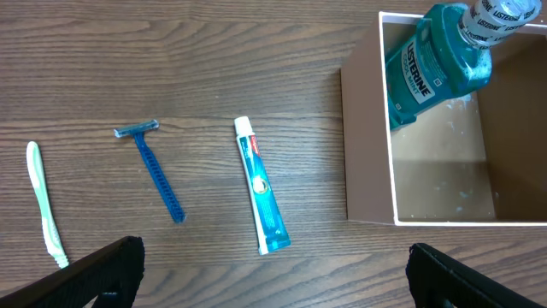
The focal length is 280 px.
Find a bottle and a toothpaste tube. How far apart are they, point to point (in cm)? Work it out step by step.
Bottle: at (439, 67), depth ≈ 21.9 cm
Toothpaste tube: at (274, 239), depth ≈ 28.6 cm
Offset across the image ≈ 20.5 cm
Depth offset = 28.6 - 21.9 = 6.7 cm
Distance = sqrt(offset across the image^2 + depth offset^2) = sqrt(20.5^2 + 6.7^2) = 21.6 cm
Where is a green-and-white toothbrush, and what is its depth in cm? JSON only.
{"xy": [54, 245], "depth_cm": 26.5}
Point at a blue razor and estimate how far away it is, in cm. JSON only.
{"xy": [135, 131], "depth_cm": 28.8}
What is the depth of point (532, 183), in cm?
28.3
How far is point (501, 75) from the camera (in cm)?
32.1
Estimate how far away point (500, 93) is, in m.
0.321
